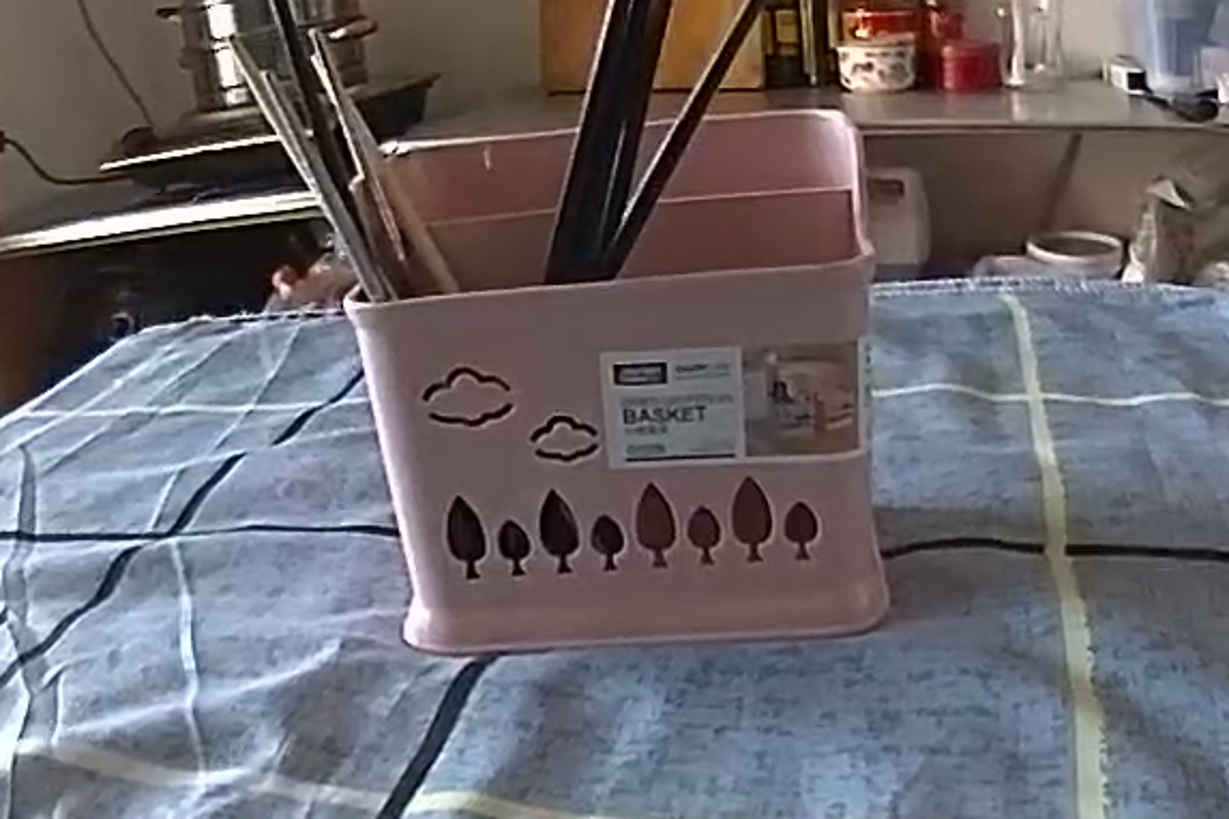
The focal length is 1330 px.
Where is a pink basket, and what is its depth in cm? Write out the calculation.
Pixel: (644, 455)
Endpoints: (369, 395), (862, 370)
Span in pixels = √((862 − 369)² + (395 − 370)²) = 494 px
Physical span ≈ 13.8 cm
Distance = focal length × physical span ÷ span in pixels = 1330 × 13.8 ÷ 494 = 37.2 cm
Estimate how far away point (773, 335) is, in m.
0.348
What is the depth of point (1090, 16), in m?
1.513
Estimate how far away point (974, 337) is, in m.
0.601
